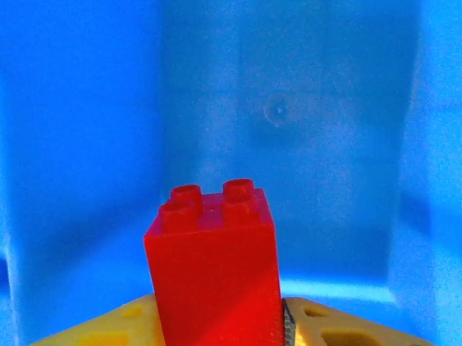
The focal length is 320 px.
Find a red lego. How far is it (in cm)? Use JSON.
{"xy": [211, 242], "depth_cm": 7.5}
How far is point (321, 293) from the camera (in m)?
0.178
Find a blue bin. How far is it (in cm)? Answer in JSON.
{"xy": [344, 102], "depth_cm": 16.1}
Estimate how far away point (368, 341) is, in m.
0.068
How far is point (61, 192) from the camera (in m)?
0.091
